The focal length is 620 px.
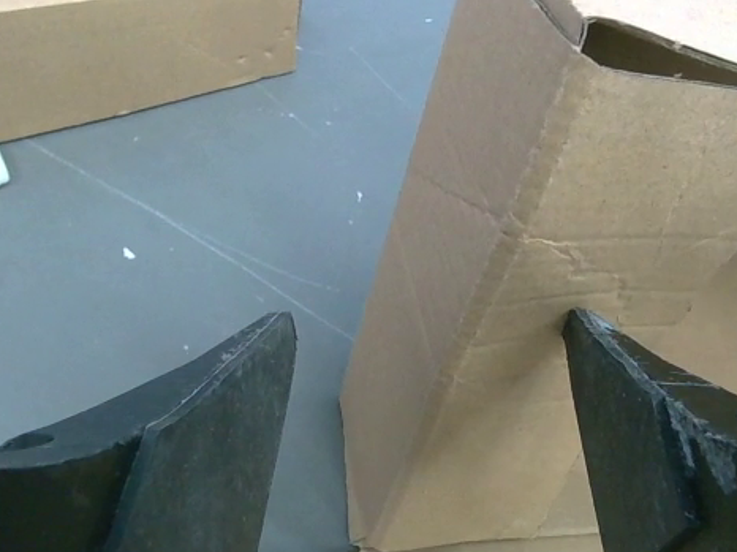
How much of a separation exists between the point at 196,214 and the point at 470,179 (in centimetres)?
18.9

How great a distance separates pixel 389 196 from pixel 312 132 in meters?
0.06

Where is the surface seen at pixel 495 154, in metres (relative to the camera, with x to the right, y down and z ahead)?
(0.026, -0.025, 0.122)

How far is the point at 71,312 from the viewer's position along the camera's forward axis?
0.25 metres

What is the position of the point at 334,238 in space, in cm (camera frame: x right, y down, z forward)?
(-1.6, -1.9, 30.1)

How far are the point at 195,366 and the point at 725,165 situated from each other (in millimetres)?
108

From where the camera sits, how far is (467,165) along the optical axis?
134mm

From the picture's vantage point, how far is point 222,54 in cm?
32.7

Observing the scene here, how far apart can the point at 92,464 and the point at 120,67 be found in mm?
274

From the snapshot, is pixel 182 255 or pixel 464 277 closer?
pixel 464 277

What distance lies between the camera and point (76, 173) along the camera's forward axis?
292mm

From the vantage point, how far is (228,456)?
0.11 meters

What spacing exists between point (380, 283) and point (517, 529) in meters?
0.11

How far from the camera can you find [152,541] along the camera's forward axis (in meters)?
0.08

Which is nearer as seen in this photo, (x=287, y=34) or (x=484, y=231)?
(x=484, y=231)

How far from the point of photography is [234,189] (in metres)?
0.31

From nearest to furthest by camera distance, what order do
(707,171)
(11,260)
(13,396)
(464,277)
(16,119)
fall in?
(707,171), (464,277), (13,396), (11,260), (16,119)

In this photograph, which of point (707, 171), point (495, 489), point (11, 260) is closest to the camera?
point (707, 171)

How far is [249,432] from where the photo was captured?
0.12m

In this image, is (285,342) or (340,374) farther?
(340,374)

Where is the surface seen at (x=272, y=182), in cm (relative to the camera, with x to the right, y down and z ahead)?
(-4.7, -4.7, 31.4)

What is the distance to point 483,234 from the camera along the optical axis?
0.421 feet

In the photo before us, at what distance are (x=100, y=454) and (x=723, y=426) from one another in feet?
0.25
